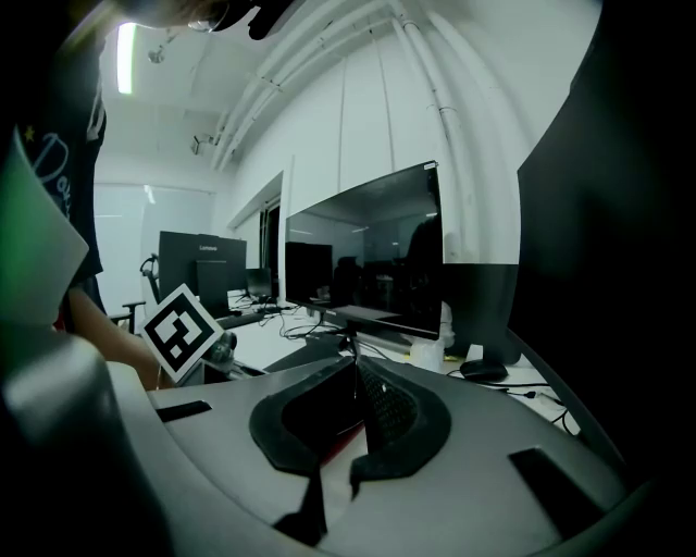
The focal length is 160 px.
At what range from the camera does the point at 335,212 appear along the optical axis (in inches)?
18.14

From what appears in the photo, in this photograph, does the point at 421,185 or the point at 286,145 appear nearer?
the point at 421,185

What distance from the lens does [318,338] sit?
0.487 m

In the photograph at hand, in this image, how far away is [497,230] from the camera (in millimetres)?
386

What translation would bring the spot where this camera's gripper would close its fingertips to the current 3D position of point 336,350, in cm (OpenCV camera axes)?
(-4.4, 14.6, 31.8)

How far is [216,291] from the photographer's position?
0.727 meters

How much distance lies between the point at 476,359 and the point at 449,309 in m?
0.149

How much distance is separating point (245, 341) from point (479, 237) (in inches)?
31.84

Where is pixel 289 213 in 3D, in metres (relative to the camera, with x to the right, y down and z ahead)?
(-0.456, -0.444, 1.059)

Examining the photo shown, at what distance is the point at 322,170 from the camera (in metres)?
0.845

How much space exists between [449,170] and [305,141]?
42.85 inches

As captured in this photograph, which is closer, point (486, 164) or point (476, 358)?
point (476, 358)

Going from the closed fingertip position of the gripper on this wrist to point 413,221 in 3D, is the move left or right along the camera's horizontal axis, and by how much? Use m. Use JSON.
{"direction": "right", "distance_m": 0.125}

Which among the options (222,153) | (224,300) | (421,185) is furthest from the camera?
(222,153)

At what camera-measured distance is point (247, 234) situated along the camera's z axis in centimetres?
210.9

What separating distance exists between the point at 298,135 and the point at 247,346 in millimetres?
1463

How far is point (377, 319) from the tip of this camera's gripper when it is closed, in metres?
0.288

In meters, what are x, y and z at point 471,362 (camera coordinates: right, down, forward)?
(0.273, 0.201, 0.316)

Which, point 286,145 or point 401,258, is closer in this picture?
point 401,258

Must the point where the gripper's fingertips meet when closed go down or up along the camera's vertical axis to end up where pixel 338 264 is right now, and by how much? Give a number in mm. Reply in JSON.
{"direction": "up", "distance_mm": 89}

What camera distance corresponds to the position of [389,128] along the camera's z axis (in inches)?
22.61

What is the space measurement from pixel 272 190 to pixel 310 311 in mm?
1368

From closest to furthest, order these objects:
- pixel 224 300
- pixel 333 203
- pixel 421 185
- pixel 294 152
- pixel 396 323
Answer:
pixel 421 185
pixel 396 323
pixel 333 203
pixel 224 300
pixel 294 152

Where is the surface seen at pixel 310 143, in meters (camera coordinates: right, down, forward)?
(-0.308, -0.922, 0.925)

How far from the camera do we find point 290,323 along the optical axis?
27.38 inches

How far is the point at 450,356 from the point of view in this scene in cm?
37.1

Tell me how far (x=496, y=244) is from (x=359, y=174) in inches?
24.48
